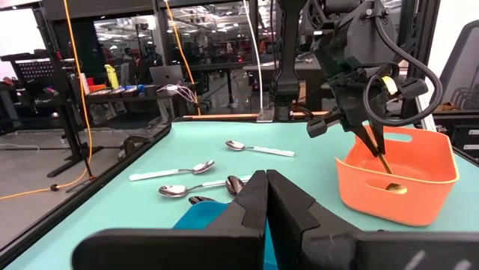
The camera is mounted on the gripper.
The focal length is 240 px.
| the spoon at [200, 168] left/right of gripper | left |
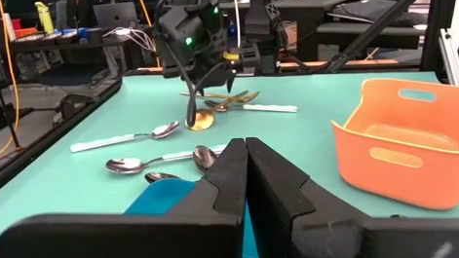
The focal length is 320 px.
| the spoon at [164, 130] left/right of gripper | left |
